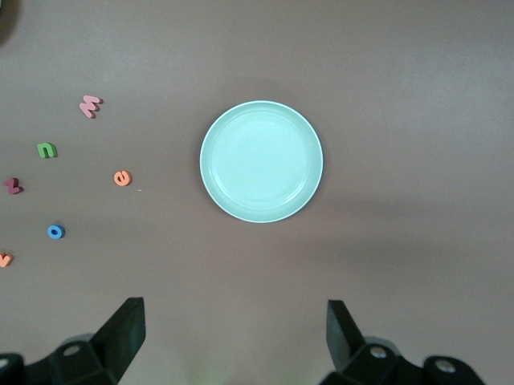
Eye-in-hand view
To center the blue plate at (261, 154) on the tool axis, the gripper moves 1.8 cm to the right and 8.4 cm up.
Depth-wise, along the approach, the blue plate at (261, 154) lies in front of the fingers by 36.6 cm.
